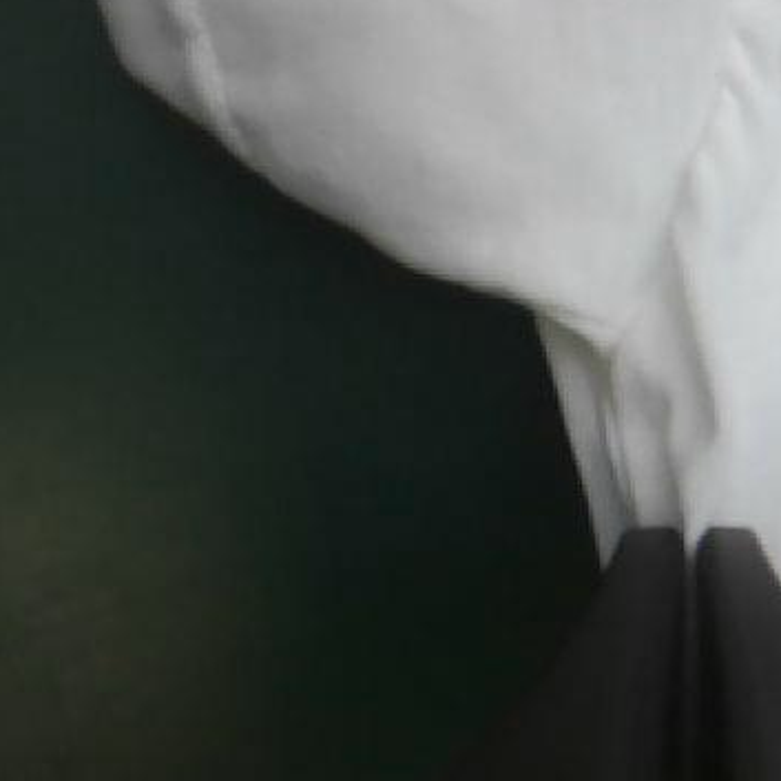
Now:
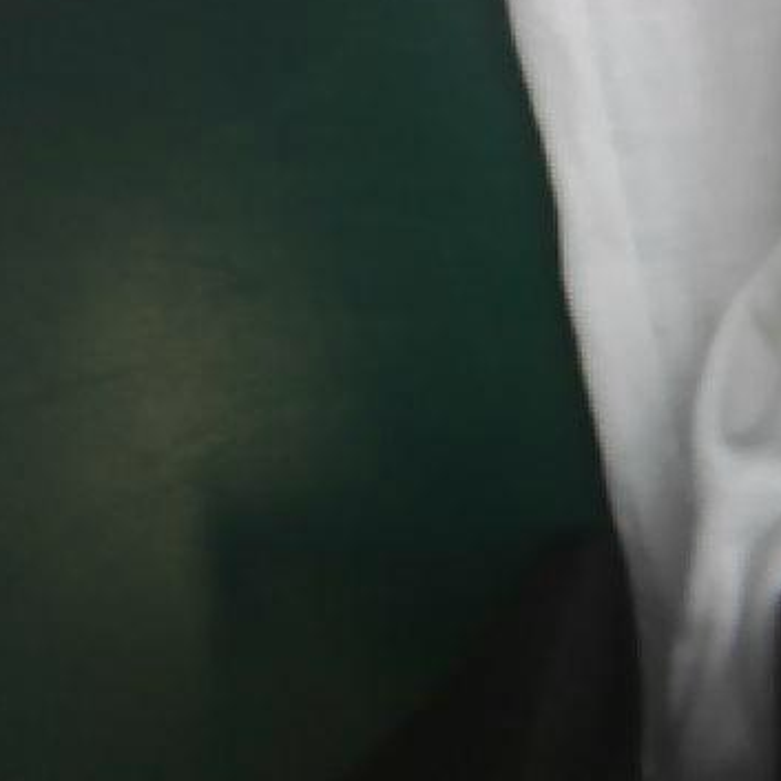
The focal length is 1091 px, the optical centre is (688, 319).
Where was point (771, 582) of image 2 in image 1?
moved
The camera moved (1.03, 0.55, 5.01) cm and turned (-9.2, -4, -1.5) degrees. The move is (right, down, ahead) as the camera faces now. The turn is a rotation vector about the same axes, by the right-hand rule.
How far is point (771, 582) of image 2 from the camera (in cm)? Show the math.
In image 1: it moved, so can't triangulate
Depth by eye: about 10.0 cm
